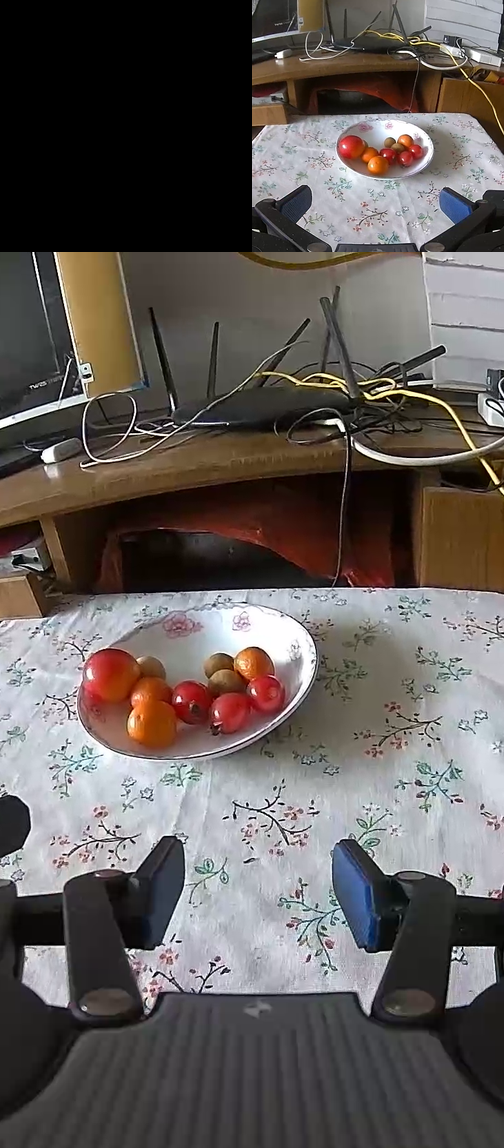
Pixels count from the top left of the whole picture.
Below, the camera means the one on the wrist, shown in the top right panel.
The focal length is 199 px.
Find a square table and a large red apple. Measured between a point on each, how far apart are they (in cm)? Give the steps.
Square table: at (276, 165), depth ≈ 35.2 cm
Large red apple: at (351, 146), depth ≈ 33.6 cm
Difference in the image plane ≈ 15.7 cm
Depth difference = 35.2 - 33.6 = 1.6 cm
Straight-line distance = √(difference in the image plane² + depth difference²) = √(15.7² + 1.6²) = 15.8 cm
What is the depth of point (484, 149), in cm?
39.5
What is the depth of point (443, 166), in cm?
36.7
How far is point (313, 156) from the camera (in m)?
0.384
